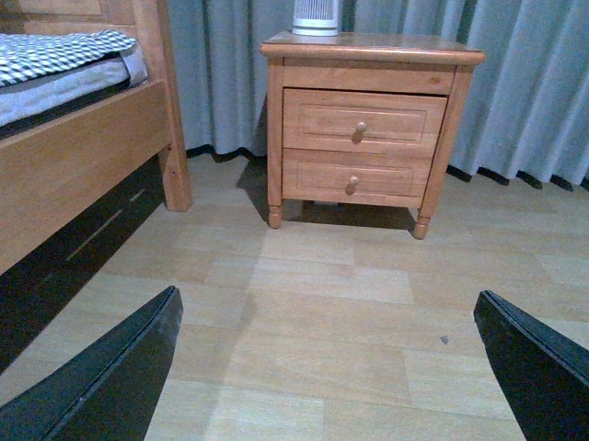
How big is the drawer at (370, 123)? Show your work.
Real span ~ 36.3 cm
Edge pixels: (283, 117), (439, 128)
Apparent span = sqrt((439 - 283)**2 + (128 - 117)**2) = 156 px
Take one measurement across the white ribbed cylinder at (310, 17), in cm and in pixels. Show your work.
Real span ~ 11.0 cm
Edge pixels: (294, 17), (338, 17)
Apparent span = 338 - 294 = 44 px
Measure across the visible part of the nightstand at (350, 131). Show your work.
Real span ~ 44.1 cm
Edge pixels: (267, 125), (454, 139)
Apparent span = sqrt((454 - 267)**2 + (139 - 125)**2) = 188 px
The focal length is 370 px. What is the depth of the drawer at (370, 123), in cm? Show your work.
Distance = focal length * real span / apparent span = 370 * 36.3 / 156 = 86.1 cm
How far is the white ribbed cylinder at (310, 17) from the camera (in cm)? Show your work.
Distance = focal length * real span / apparent span = 370 * 11.0 / 44 = 92.5 cm
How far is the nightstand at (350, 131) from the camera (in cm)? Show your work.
Distance = focal length * real span / apparent span = 370 * 44.1 / 188 = 86.8 cm
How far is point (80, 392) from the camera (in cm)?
6.3
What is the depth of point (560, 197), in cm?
128.2
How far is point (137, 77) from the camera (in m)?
0.803
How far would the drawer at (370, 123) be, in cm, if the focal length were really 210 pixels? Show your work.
Distance = focal length * real span / apparent span = 210 * 36.3 / 156 = 48.9 cm
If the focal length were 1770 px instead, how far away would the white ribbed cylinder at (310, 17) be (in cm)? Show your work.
Distance = focal length * real span / apparent span = 1770 * 11.0 / 44 = 442.5 cm
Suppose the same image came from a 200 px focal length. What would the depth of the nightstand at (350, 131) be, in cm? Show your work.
Distance = focal length * real span / apparent span = 200 * 44.1 / 188 = 46.9 cm
